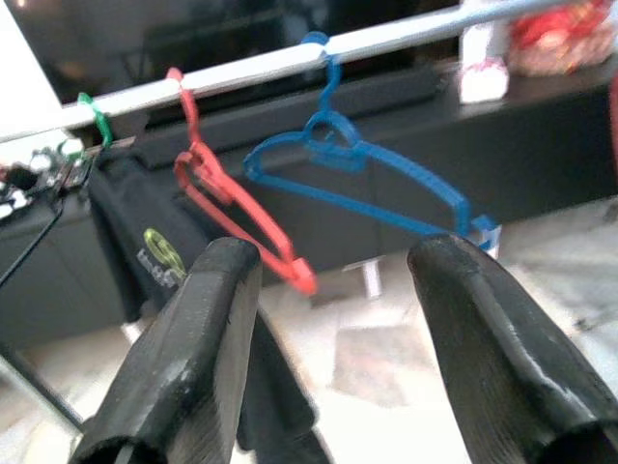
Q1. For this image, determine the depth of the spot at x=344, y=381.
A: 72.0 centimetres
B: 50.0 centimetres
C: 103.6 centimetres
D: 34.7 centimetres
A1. C

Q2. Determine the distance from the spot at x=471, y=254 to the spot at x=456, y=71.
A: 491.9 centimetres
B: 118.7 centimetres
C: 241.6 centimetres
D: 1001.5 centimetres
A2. B

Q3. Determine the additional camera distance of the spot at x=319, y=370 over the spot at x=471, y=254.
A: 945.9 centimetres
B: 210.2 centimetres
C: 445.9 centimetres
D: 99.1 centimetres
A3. D

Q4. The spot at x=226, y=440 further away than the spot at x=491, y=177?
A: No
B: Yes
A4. A

